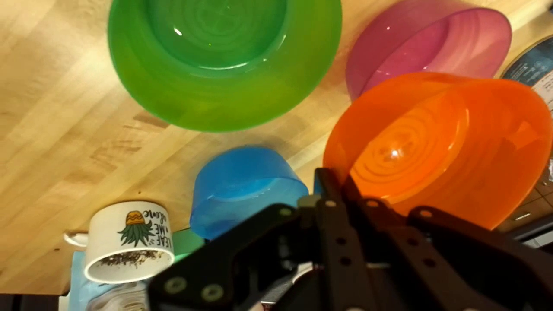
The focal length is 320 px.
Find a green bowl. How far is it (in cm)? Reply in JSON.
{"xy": [224, 101], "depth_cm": 22.0}
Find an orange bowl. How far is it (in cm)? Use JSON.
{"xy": [415, 143], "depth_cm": 20.6}
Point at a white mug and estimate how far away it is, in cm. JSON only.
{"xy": [129, 246], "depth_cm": 29.0}
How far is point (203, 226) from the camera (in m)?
0.330
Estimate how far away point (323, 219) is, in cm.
11.1
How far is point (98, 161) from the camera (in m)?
0.265
